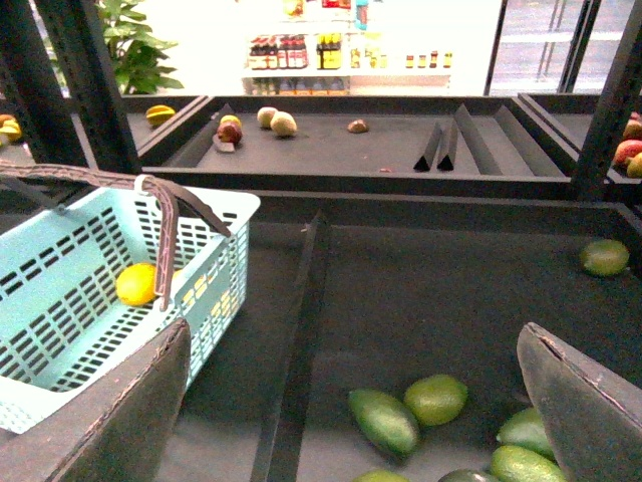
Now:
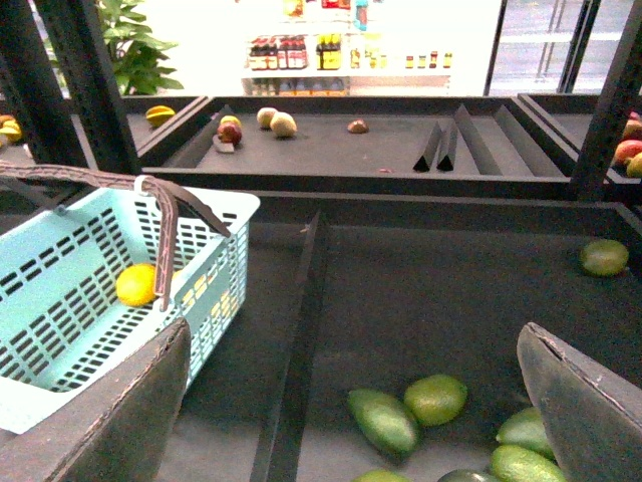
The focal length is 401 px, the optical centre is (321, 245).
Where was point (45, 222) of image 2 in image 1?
[45, 221]
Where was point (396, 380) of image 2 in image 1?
[396, 380]
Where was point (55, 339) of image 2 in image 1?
[55, 339]
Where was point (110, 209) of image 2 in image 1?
[110, 208]
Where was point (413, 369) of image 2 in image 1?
[414, 369]
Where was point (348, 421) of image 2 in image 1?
[349, 421]
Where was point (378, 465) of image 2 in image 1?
[379, 465]
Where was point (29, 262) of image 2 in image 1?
[29, 262]
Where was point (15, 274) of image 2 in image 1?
[15, 274]
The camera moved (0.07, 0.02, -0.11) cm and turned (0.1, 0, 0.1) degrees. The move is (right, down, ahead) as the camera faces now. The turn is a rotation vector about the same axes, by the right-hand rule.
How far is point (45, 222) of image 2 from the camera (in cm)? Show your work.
In image 1: (45, 221)
Lens distortion: small
Without the rotation = (45, 221) rotated by (-0.1, 0, -0.1) degrees = (45, 222)
Shift in x = 45 − 45 = 0 px, too small to triangulate
Depth ≈ 56.5 cm
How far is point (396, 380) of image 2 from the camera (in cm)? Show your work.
In image 1: (396, 380)
Lens distortion: small
Without the rotation = (396, 380) rotated by (-0.1, 0, -0.1) degrees = (396, 381)
Shift in y = 381 − 380 = 1 px, too small to triangulate
Depth ≈ 57.5 cm
